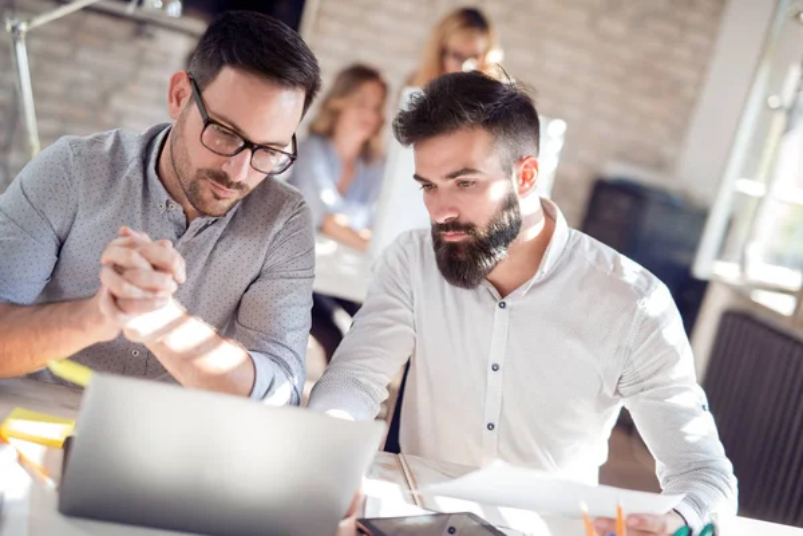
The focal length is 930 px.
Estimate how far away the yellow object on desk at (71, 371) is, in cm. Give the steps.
Edge pixels: (49, 362), (91, 380)
Actual span ≈ 7.0 cm
Span in pixels = √((91 − 49)² + (380 − 362)²) = 46 px
Depth = focal length × actual span ÷ span in pixels = 930 × 7.0 ÷ 46 = 141.5 cm
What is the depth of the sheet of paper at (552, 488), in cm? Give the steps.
Edge pixels: (425, 489), (681, 499)
Actual span ≈ 30.8 cm
Span in pixels = √((681 − 425)² + (499 − 489)²) = 256 px
Depth = focal length × actual span ÷ span in pixels = 930 × 30.8 ÷ 256 = 111.9 cm
